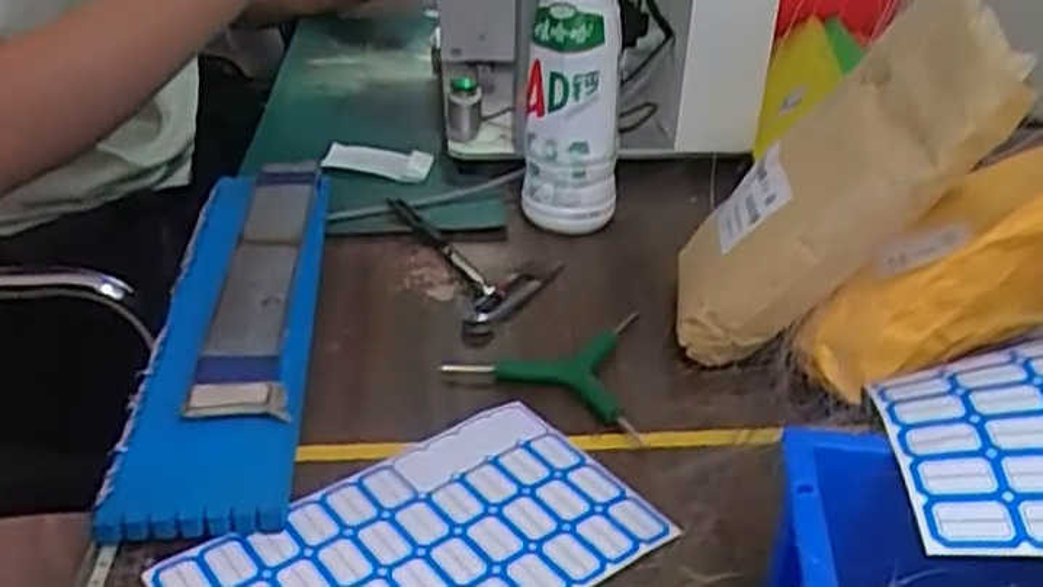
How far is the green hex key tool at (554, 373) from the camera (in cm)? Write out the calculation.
Edge pixels: (439, 368), (643, 444)
Physical size across the view ≈ 12.4 cm
Size in the image = sqrt((643 - 439)^2 + (444 - 368)^2) = 218 px
Focal length ≈ 970 px
Depth = focal length * physical size / size in the image = 970 * 12.4 / 218 = 55.2 cm
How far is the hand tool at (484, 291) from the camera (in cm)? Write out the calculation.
Edge pixels: (387, 200), (560, 271)
Physical size across the view ≈ 12.3 cm
Size in the image = sqrt((560 - 387)^2 + (271 - 200)^2) = 187 px
Depth = focal length * physical size / size in the image = 970 * 12.3 / 187 = 63.8 cm
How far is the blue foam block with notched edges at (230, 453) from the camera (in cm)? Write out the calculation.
Edge pixels: (242, 178), (187, 537)
Physical size across the view ≈ 21.2 cm
Size in the image = sqrt((242 - 187)^2 + (537 - 178)^2) = 363 px
Depth = focal length * physical size / size in the image = 970 * 21.2 / 363 = 56.7 cm
